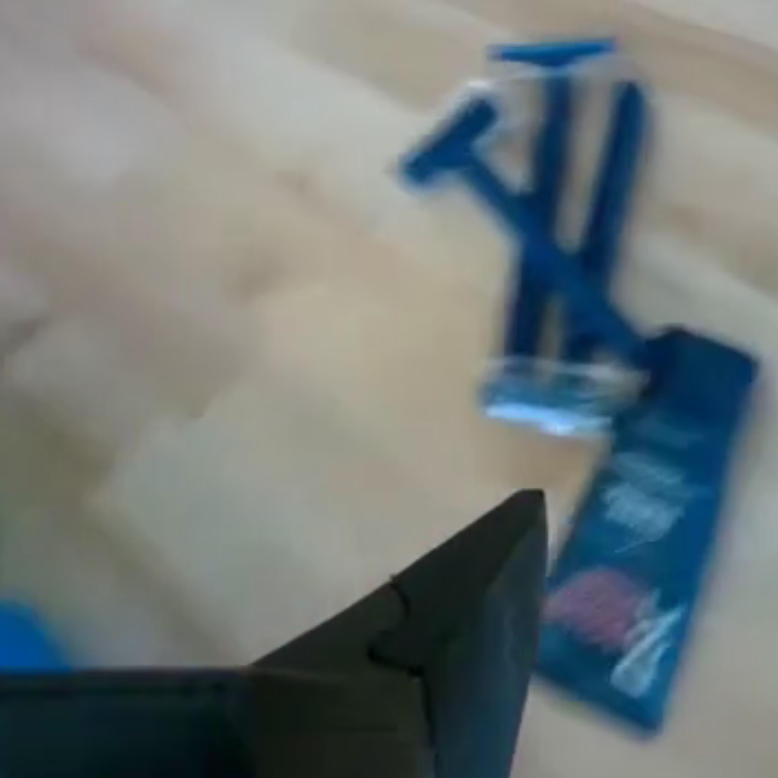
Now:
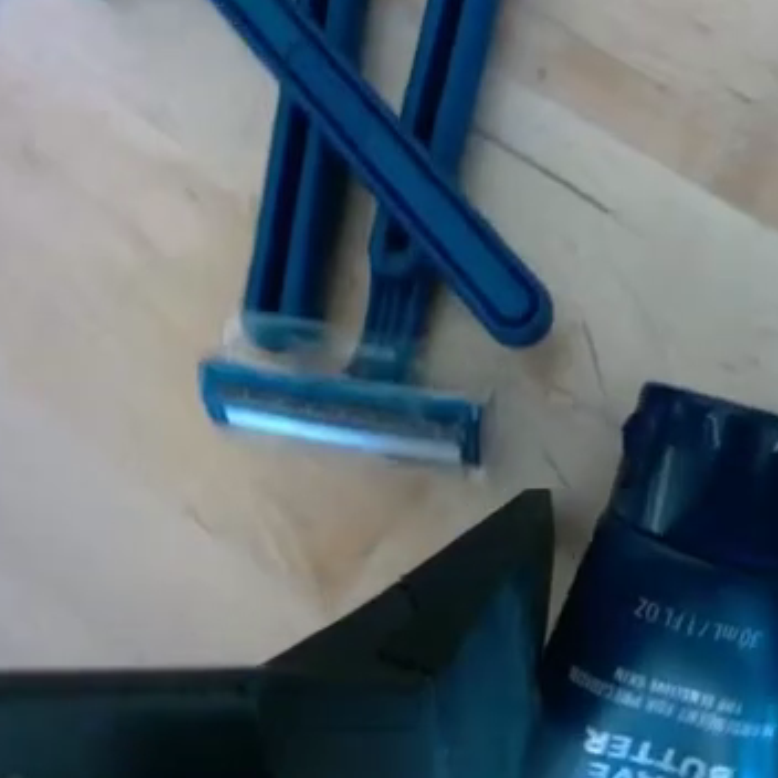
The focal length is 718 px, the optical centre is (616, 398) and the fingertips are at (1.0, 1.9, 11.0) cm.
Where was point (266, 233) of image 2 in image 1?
[510, 317]
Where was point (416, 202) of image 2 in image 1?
[581, 300]
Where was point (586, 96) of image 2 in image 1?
[680, 236]
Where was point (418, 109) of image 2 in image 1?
[585, 249]
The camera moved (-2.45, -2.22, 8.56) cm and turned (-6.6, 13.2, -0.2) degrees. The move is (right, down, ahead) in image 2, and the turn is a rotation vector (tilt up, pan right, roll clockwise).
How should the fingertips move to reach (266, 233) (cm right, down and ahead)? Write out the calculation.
In image 1: (510, 317)
Lens distortion: small
With the camera's turn undone = (510, 317) rotated by (6.6, -13.2, 0.2) degrees = (328, 223)
Parallax in x = 328 − 266 = 62 px
Pixels from centre = 328 − 616 = -288 px
Depth = (focal length × move right − pixels from centre × move ahead) ÷ parallax = (718 × (-2.45) − (-288) × 8.56) ÷ 62 = (-1759.1 − (-2465.28)) ÷ 62 = 706.18 ÷ 62 = 11.4 cm
Right of the camera = (x − centre x) × depth ÷ focal length = (266 − 616) × 11.4 ÷ 718 = -5.6 cm
Down from the camera = (y − centre y) × depth ÷ focal length = (233 − 398) × 11.4 ÷ 718 = -2.6 cm
Offset = (right, down, depth) − fingertips = (-5.6, -2.6, 11.4) − (1.0, 1.9, 11.0) = (-6.6, -4.5, 0.4) cm
Between the fingers? no
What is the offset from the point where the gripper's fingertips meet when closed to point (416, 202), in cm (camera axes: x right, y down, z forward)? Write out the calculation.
In image 1: (581, 300)
Lens distortion: small
With the camera's turn undone = (581, 300) rotated by (6.6, -13.2, 0.2) degrees = (408, 208)
Parallax in x = 408 − 416 = -8 px, too small to triangulate
Depth by eye ≈ 9.6 cm
Right of the camera = (x − centre x) × depth ÷ focal length = (416 − 616) × 9.6 ÷ 718 = -2.7 cm
Down from the camera = (y − centre y) × depth ÷ focal length = (202 − 398) × 9.6 ÷ 718 = -2.6 cm
Offset = (right, down, depth) − fingertips = (-2.7, -2.6, 9.6) − (1.0, 1.9, 11.0) = (-3.7, -4.5, -1.4) cm
Between the fingers? no
